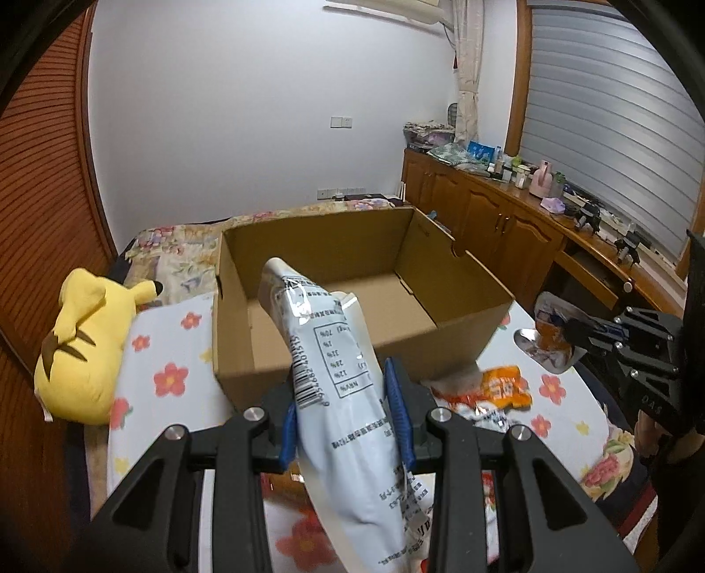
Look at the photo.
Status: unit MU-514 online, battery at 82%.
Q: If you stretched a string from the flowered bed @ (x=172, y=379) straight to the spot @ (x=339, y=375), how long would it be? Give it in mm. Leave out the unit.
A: 312
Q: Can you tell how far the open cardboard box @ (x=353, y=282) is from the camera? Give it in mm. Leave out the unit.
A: 458
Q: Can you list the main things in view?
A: In view are an open cardboard box, a white printed bag, a yellow plush toy, orange packets, a flowered sheet, wooden cabinets, a window blind and black grippers.
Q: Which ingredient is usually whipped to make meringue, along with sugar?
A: Egg whites
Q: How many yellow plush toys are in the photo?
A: There is one yellow plush toy.
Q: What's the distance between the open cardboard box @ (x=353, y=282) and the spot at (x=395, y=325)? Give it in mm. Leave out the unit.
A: 112
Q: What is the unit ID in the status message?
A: MU-514
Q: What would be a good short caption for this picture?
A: Robot gripper holding a white bag by an open box
